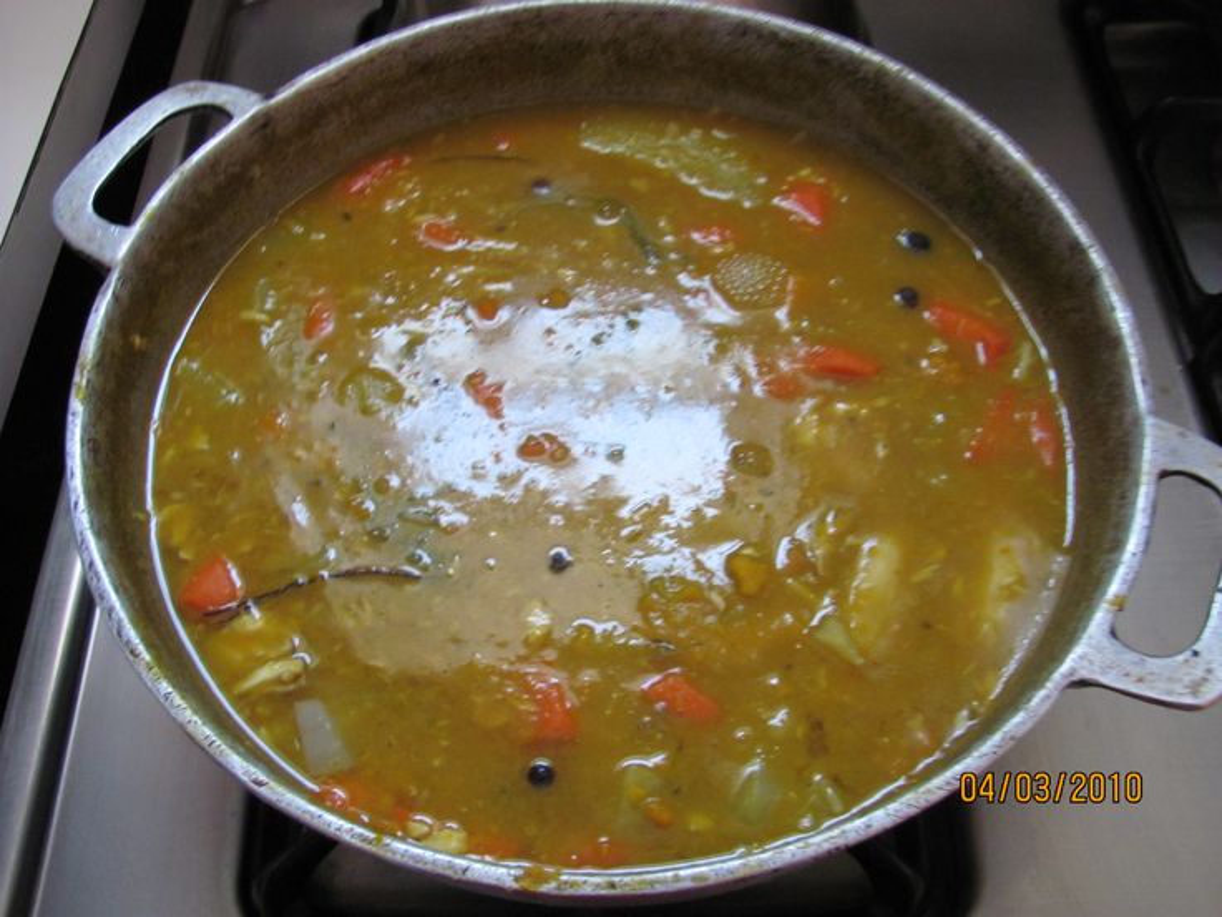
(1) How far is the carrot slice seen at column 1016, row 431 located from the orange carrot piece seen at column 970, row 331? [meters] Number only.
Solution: 0.04
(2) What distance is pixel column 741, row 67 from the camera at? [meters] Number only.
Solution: 0.59
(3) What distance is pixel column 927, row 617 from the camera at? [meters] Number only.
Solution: 0.52
